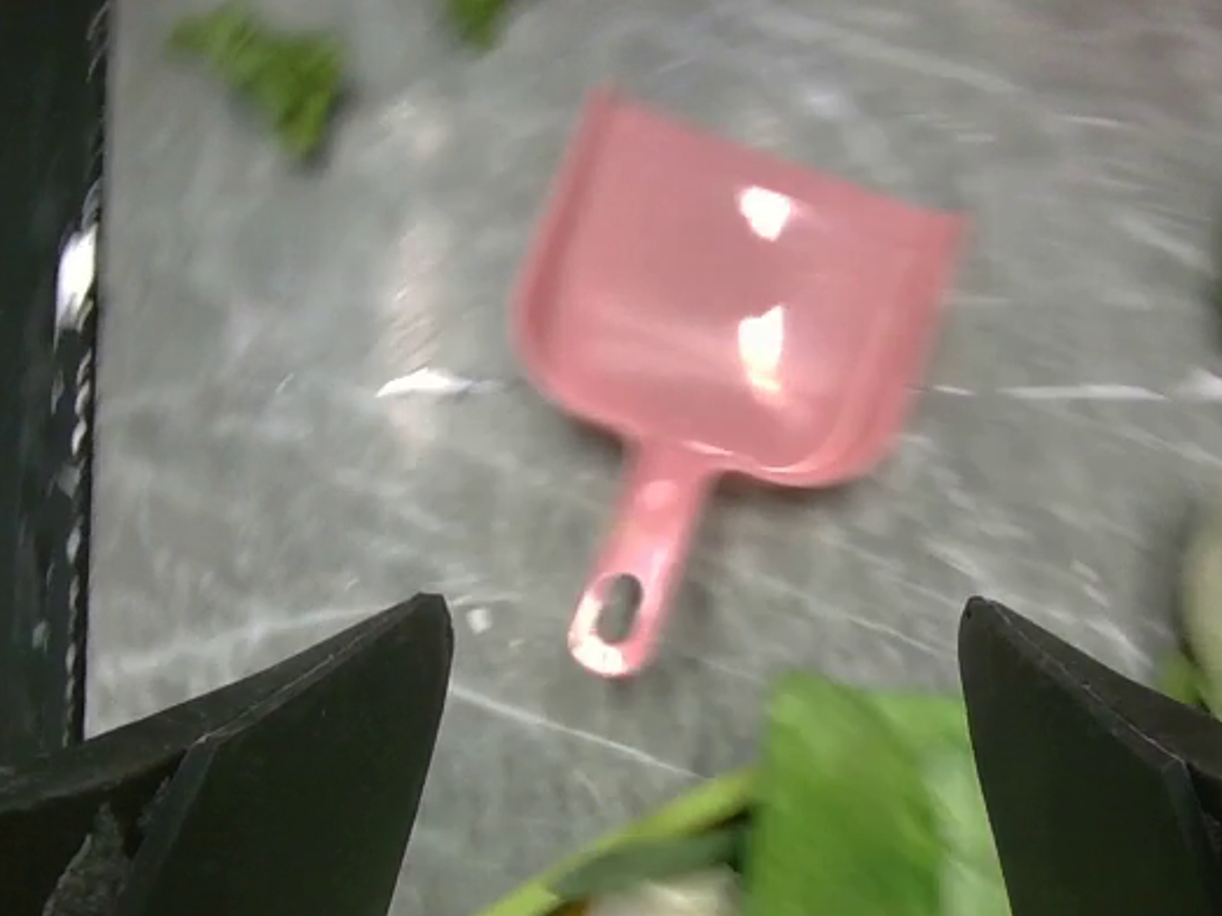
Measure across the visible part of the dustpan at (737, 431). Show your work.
True size ≈ 12.7 cm
Endpoints: (519, 352), (857, 474)
Size in the image = sqrt((857 - 519)^2 + (474 - 352)^2) = 359 px
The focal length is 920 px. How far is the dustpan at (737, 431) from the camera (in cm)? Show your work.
Depth = focal length * true size / size in the image = 920 * 12.7 / 359 = 32.5 cm
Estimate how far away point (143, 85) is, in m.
0.330
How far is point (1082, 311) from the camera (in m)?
0.357
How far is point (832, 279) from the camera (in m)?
0.348
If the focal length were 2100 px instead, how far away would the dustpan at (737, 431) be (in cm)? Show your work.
Depth = focal length * true size / size in the image = 2100 * 12.7 / 359 = 74.3 cm
